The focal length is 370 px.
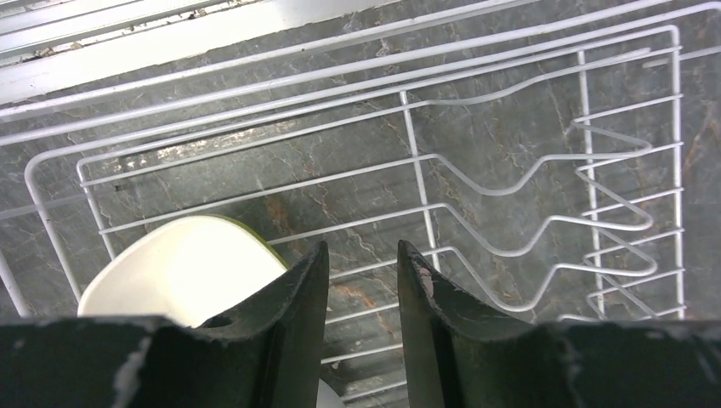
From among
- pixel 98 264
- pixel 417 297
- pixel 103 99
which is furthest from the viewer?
pixel 98 264

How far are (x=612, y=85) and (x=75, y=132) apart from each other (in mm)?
349

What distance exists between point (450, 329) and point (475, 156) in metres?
0.202

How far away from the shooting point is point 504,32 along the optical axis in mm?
234

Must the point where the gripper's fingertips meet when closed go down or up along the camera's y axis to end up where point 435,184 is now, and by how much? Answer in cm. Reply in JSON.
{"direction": "up", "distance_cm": 3.3}

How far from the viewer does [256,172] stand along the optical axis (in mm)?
241

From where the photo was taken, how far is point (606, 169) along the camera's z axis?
0.847 ft

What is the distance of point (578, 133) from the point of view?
252 millimetres

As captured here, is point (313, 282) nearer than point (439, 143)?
Yes

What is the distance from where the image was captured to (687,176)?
264 millimetres

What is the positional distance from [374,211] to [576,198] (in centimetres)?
14.6

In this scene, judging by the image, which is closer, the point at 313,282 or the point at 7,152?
the point at 313,282

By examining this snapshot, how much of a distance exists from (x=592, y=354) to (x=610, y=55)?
0.276 m

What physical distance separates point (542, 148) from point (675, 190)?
0.107 meters

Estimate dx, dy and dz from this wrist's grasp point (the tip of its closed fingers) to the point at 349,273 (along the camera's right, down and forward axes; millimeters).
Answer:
(-9, 26, 90)

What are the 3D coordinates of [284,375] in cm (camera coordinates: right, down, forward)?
(-1.6, 3.2, 6.9)

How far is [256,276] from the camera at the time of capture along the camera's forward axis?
0.733 feet

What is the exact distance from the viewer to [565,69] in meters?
0.242

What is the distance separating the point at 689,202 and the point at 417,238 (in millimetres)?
204

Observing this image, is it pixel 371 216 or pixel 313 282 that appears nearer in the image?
pixel 313 282

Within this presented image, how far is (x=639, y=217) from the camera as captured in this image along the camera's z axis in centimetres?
26.7

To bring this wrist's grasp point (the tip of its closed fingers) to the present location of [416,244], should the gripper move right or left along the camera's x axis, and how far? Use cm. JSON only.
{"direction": "right", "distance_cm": 3.7}

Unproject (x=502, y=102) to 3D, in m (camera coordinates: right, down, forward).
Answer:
(0.091, -0.068, 0.244)

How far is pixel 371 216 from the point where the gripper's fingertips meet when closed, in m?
0.104

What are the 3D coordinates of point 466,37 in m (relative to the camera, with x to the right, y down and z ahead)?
(0.064, -0.107, 0.233)

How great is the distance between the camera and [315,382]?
109 mm

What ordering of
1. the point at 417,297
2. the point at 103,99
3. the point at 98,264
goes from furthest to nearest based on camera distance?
the point at 98,264 → the point at 103,99 → the point at 417,297
